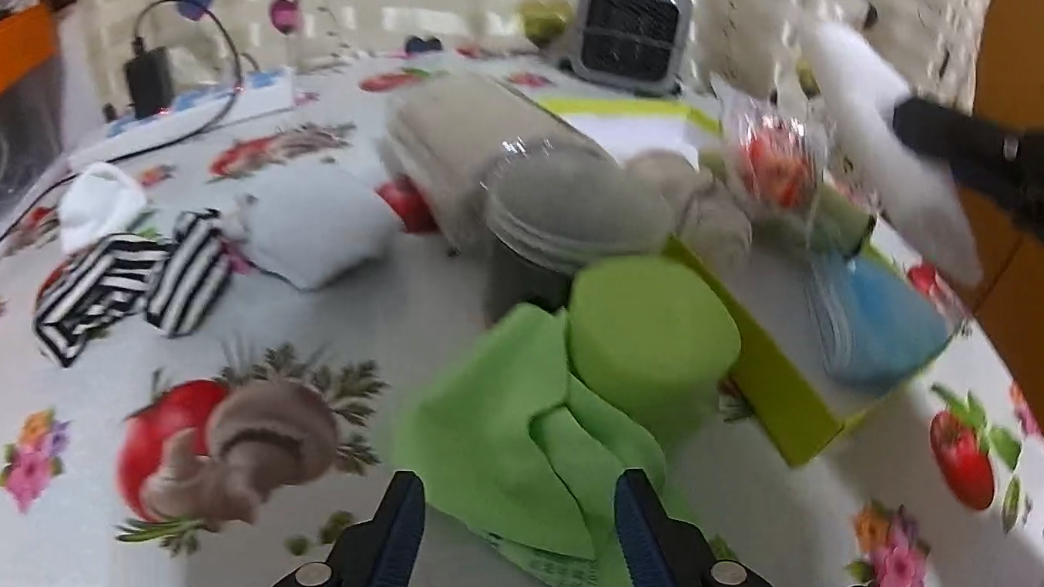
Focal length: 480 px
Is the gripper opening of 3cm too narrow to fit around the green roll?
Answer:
yes
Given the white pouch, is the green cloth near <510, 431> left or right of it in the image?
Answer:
right
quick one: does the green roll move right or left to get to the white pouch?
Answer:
left
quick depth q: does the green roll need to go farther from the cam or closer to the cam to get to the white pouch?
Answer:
farther
